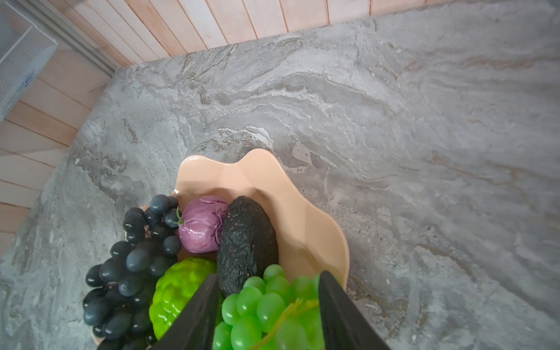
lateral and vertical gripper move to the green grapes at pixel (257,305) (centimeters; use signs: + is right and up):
(-0.4, -4.0)
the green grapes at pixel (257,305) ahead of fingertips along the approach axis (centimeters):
1.3
